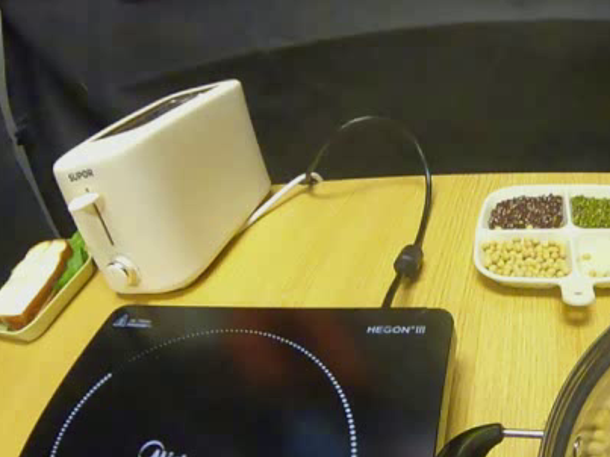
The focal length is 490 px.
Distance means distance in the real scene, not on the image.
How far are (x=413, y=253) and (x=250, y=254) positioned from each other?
177 millimetres

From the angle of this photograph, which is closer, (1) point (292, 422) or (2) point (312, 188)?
(1) point (292, 422)

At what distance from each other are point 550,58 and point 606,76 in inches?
2.73

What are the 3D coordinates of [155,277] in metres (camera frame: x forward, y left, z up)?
(0.436, 0.143, -0.044)

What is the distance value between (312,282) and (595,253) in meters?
0.229

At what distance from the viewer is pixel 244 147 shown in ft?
1.773

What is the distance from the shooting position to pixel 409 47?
0.517 m

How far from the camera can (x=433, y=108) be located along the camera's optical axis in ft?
1.769

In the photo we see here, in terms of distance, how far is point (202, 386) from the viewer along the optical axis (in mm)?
262

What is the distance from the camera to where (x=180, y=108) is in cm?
44.7

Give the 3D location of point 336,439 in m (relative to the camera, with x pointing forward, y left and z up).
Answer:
(0.203, -0.007, -0.106)

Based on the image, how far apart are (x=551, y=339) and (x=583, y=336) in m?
0.021

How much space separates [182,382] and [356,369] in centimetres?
10.9

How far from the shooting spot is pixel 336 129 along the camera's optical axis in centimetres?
59.4

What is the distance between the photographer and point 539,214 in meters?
0.376

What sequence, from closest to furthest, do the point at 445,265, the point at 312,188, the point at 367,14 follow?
the point at 445,265 < the point at 367,14 < the point at 312,188

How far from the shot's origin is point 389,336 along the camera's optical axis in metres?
0.255

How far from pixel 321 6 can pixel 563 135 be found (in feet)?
1.125

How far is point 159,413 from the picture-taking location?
0.253 m

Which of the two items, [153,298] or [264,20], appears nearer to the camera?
[153,298]

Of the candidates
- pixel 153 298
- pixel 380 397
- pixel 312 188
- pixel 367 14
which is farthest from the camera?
pixel 312 188

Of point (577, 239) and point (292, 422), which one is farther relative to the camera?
point (577, 239)

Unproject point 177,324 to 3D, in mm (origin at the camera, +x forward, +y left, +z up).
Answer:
(325, 93, -68)
